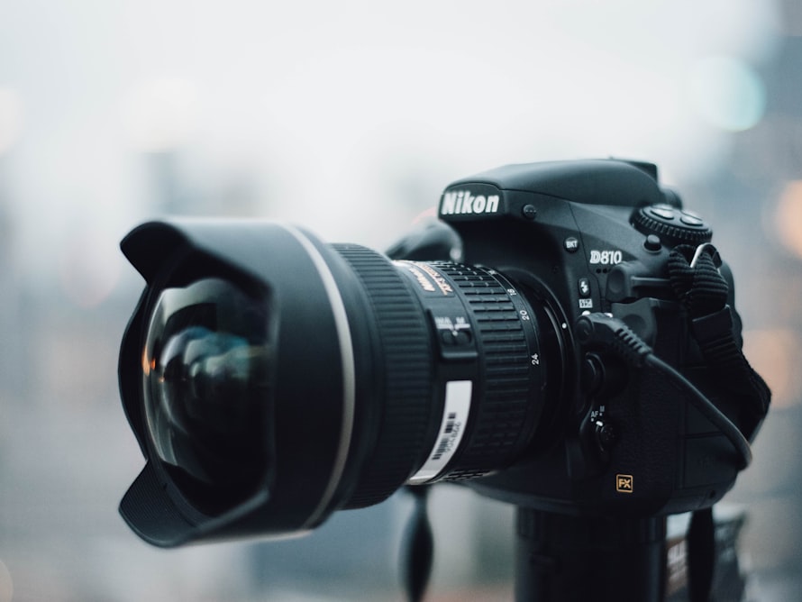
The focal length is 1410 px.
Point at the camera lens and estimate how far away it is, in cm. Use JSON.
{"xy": [317, 376], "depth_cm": 38.2}
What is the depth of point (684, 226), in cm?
47.8
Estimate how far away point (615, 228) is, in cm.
47.8
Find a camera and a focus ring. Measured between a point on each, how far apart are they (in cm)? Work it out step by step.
Camera: at (439, 358), depth ~ 42.8 cm
Focus ring: at (395, 376), depth ~ 41.1 cm
Offset across the image ~ 1.4 cm
Depth offset = 42.8 - 41.1 = 1.7 cm
Total distance = sqrt(offset across the image**2 + depth offset**2) = sqrt(1.4**2 + 1.7**2) = 2.2 cm
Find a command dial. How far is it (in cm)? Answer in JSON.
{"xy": [671, 224], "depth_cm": 47.8}
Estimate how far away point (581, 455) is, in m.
0.464
